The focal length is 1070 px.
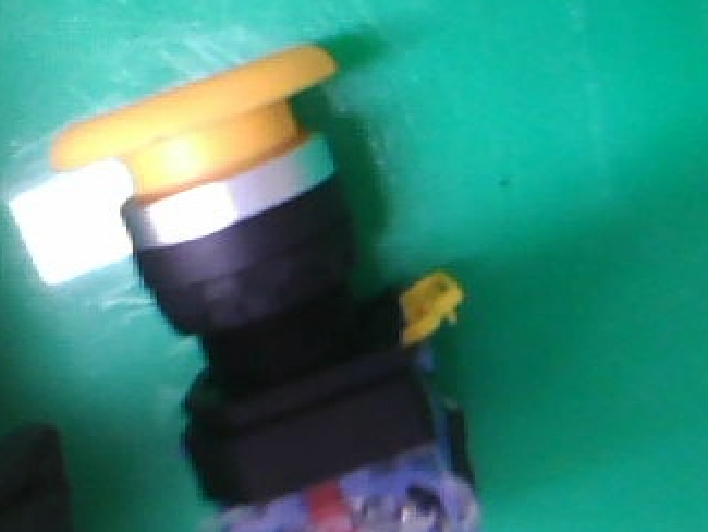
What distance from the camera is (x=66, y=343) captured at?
17.4cm

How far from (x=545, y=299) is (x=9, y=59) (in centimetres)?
9.2

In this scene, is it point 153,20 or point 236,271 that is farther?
point 153,20

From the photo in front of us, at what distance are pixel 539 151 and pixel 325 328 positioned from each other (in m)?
0.05

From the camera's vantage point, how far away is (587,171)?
6.60 inches

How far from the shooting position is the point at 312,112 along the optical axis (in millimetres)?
167

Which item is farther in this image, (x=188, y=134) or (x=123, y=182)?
(x=123, y=182)

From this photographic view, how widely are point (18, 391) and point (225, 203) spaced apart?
57 mm

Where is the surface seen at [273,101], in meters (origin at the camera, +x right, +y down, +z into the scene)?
(-0.010, -0.021, 0.138)

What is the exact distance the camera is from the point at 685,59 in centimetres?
16.5

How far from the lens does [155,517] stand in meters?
0.18

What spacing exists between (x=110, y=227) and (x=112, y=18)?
33 millimetres

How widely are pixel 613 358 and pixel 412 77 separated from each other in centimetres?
5.5

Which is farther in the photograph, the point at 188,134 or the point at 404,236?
the point at 404,236

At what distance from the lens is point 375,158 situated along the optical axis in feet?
0.55

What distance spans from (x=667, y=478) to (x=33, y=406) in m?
0.10

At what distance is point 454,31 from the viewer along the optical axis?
0.17 m

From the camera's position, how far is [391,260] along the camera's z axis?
0.17m

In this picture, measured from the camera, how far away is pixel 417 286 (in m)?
0.17

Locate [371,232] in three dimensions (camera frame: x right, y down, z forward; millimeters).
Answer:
(3, -5, 170)

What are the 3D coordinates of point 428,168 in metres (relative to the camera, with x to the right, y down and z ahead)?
(0.012, -0.015, 0.169)
